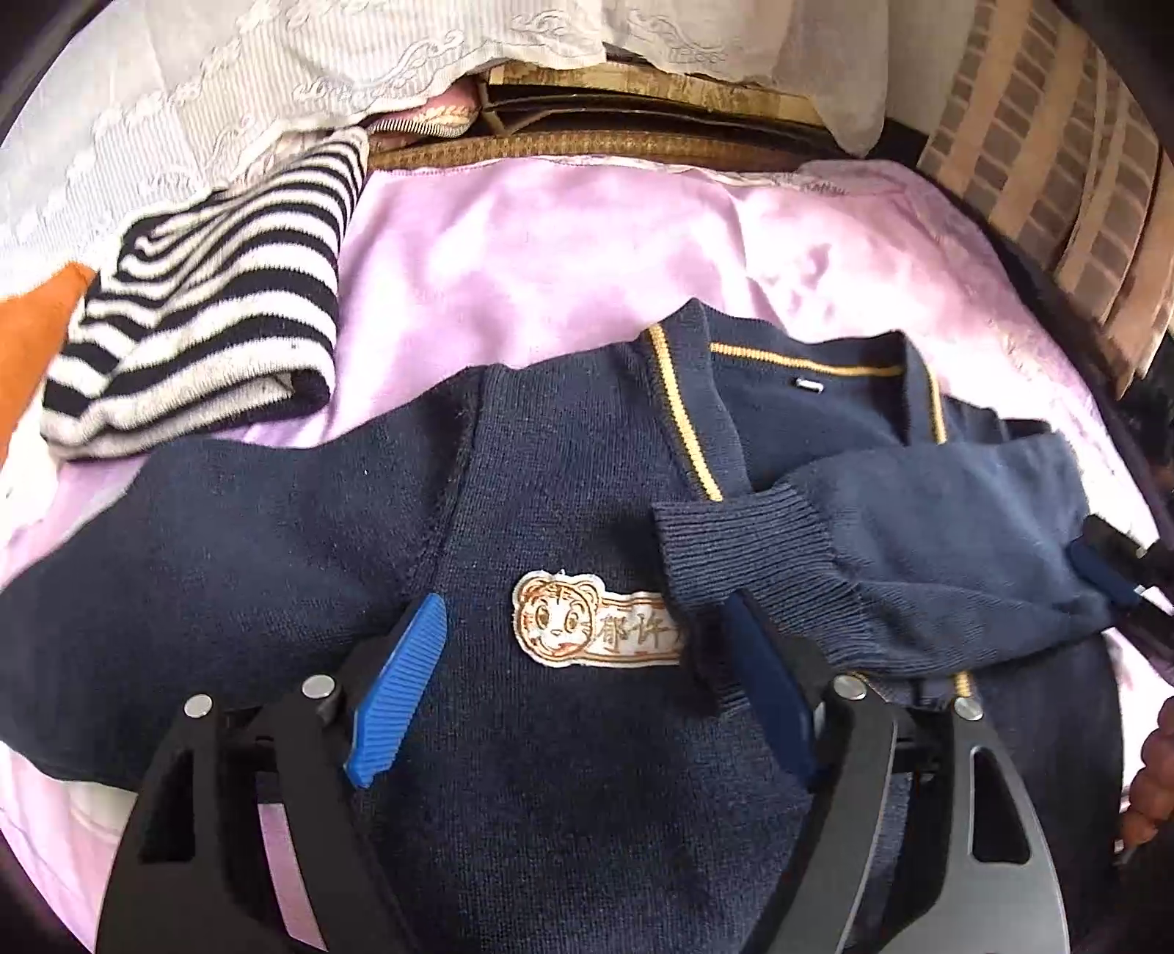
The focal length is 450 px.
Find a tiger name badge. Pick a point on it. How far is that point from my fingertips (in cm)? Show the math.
Where the fingertips would meet: pixel (581, 600), depth ≈ 13.1 cm
Tiger name badge: pixel (587, 624), depth ≈ 11.2 cm
Forward = object depth - fingertip depth = 11.2 - 13.1 = -1.9 cm
Right of the fingertips ≈ 0.2 cm
Down from the fingertips ≈ 0.2 cm
Total distance = √(forward² + right² + down²) = √((-1.9)² + 0.2² + 0.2²) = 1.9 cm
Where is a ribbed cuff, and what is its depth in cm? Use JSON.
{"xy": [734, 543], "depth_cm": 12.4}
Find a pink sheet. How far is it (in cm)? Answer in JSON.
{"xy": [551, 249], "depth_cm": 22.3}
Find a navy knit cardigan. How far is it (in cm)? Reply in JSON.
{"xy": [557, 456], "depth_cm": 14.1}
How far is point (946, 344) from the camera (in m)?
0.225
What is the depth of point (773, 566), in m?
0.122
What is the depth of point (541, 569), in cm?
12.1
